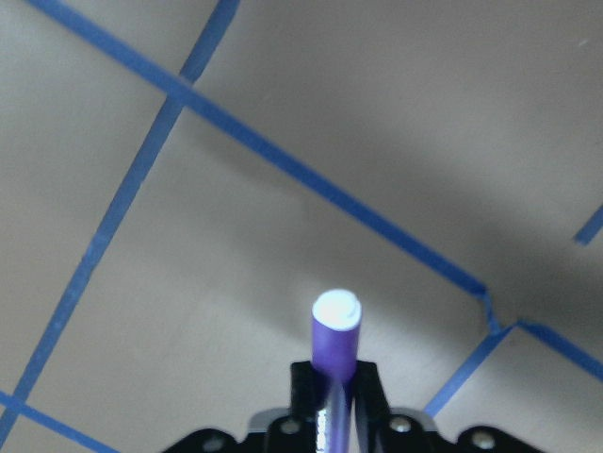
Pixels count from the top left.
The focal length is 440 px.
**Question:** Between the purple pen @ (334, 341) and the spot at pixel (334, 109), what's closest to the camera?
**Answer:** The purple pen @ (334, 341) is closest.

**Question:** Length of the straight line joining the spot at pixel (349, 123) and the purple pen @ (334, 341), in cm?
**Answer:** Around 14.9 cm, point to point.

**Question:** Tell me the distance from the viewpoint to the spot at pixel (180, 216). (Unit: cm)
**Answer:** I'd estimate 27.3 cm.

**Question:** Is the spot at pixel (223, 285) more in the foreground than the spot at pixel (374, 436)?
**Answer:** No.

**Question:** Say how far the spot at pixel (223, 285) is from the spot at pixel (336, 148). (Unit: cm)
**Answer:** My estimate is 11.4 cm.

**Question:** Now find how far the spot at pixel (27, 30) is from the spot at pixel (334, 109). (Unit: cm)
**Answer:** approx 18.1 cm

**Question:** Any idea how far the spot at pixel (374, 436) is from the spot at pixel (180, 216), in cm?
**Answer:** Around 19.5 cm.

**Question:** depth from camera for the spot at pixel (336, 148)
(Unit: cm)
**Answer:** Its depth is about 26.0 cm.

